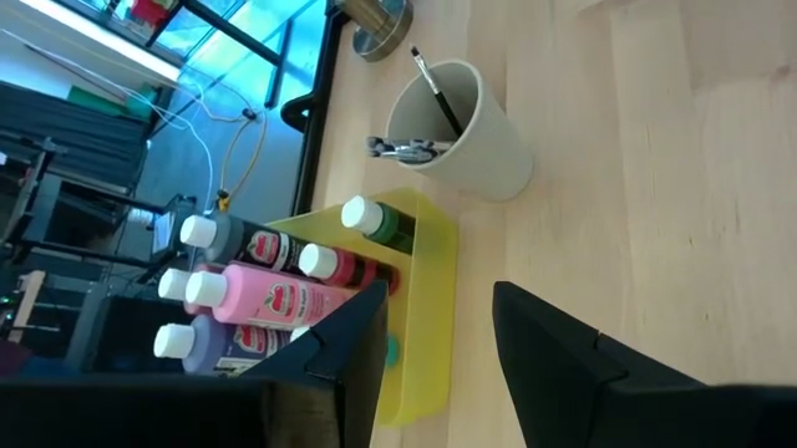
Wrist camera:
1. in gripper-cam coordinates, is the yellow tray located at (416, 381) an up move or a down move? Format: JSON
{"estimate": "down"}
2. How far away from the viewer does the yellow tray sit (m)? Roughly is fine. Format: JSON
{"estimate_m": 0.29}
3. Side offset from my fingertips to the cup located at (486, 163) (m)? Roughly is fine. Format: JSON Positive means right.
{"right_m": 0.05}
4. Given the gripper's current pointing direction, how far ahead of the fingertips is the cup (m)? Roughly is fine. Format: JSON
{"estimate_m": 0.19}
